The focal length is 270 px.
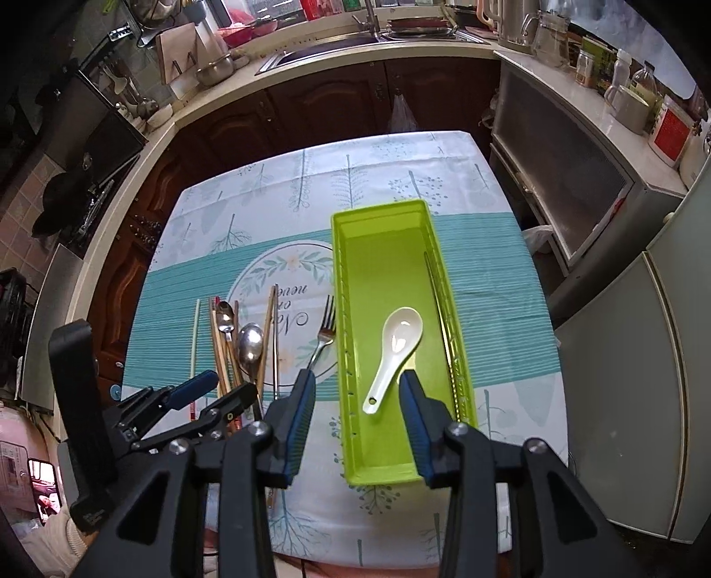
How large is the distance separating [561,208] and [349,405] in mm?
668

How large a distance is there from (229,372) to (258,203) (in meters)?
0.29

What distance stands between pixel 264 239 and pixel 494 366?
359 millimetres

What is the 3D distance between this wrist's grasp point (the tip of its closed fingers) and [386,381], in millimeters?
125

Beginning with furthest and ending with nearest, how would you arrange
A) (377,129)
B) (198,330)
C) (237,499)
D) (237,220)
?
(377,129), (237,220), (198,330), (237,499)

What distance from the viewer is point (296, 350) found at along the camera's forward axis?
31.0cm

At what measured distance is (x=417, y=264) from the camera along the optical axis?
0.32m

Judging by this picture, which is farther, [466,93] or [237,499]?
[466,93]

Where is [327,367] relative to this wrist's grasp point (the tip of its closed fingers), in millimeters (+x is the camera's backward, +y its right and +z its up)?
(-166, -33, -31)

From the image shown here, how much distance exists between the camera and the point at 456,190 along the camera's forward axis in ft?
1.20

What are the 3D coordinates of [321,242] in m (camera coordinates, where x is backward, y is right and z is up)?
(-0.367, -0.049, 0.089)

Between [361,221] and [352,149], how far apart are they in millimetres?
224

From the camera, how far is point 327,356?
301 millimetres

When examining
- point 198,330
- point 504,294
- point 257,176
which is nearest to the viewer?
point 504,294

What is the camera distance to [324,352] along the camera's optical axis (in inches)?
11.94

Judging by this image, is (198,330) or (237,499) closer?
(237,499)

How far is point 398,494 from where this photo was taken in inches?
8.88

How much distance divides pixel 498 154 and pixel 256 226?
2.680ft

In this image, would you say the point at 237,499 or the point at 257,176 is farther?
the point at 257,176

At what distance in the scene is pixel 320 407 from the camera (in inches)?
10.95

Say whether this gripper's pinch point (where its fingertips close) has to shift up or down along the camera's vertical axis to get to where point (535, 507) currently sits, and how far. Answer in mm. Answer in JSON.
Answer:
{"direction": "down", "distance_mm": 16}

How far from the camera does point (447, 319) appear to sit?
10.77 inches

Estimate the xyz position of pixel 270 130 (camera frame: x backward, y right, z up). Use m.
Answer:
(-0.737, -0.288, 0.588)

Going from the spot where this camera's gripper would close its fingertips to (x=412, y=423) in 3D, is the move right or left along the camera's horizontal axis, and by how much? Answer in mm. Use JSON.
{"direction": "right", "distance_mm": 21}

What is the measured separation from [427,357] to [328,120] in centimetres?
82.5

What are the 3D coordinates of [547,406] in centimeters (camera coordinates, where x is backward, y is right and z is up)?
(-22.8, 20.7, -10.9)

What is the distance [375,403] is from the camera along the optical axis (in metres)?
0.23
